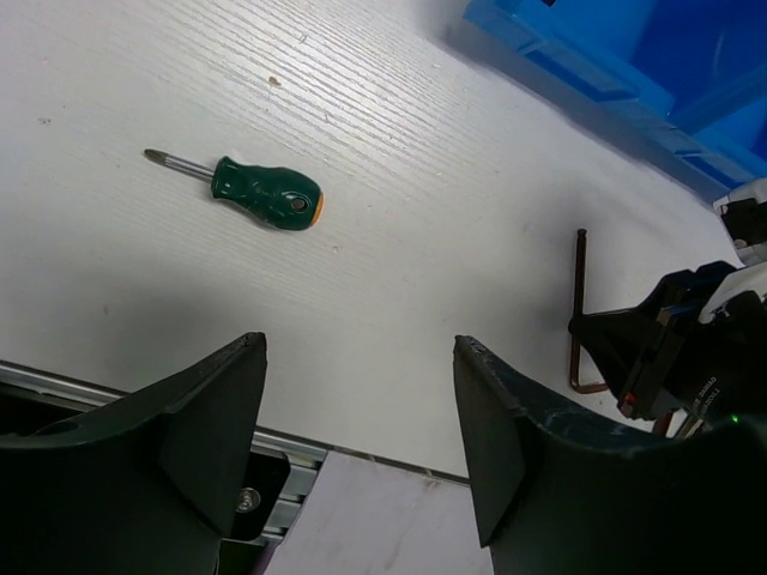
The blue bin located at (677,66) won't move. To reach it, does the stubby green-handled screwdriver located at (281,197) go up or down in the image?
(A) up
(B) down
A
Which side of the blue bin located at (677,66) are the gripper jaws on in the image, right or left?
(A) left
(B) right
A
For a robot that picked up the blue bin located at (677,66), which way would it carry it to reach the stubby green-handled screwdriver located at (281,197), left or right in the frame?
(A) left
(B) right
A
